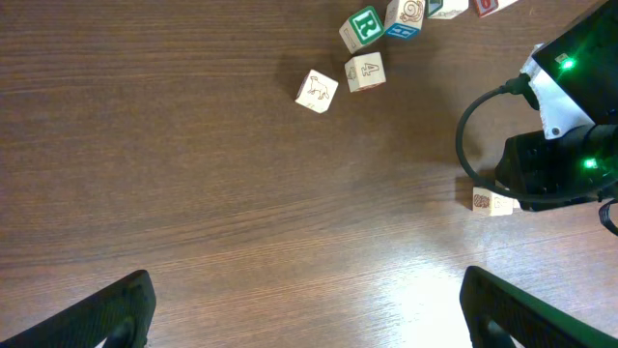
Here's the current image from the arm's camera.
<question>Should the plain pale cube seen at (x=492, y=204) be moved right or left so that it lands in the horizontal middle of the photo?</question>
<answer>Left.</answer>
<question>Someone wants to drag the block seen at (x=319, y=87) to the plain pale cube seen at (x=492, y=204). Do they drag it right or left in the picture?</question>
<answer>Right.</answer>
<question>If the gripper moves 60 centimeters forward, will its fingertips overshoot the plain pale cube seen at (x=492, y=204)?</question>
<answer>Yes.</answer>
